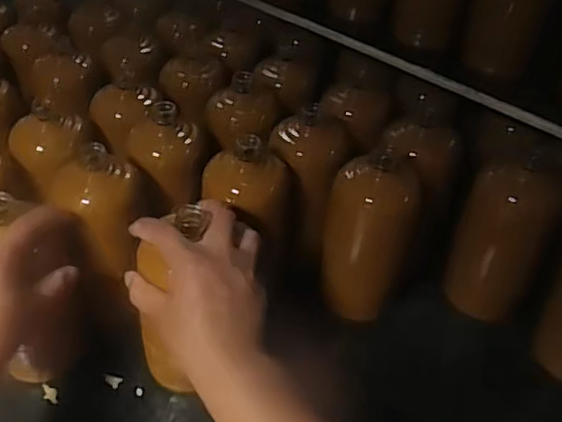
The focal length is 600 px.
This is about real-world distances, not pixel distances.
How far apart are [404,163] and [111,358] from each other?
13.17 inches

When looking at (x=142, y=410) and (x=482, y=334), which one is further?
(x=482, y=334)

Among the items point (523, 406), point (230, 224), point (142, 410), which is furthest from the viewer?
point (523, 406)

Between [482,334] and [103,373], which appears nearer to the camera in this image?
[103,373]

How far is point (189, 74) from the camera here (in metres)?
0.71

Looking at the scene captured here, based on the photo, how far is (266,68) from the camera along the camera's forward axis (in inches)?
28.71

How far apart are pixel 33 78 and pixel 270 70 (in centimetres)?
29.3

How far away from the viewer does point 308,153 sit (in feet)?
1.99

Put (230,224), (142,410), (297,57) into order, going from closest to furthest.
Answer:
(230,224)
(142,410)
(297,57)

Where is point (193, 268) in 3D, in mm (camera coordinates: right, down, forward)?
(-62, 40, 420)

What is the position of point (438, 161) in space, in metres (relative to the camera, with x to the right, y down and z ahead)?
(0.159, -0.051, 0.616)

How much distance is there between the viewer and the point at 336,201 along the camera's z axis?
58.9 cm

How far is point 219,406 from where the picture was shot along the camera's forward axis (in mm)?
390

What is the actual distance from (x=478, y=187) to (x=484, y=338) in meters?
0.16

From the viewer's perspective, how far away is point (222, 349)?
400 mm

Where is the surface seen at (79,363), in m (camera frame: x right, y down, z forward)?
(-0.193, 0.146, 0.567)

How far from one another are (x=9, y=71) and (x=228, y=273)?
19.82 inches

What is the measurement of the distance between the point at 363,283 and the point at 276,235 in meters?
0.10

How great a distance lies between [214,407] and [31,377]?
9.89 inches

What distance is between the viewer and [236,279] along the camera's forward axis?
42.9cm

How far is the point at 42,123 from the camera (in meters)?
0.58

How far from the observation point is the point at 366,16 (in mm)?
780
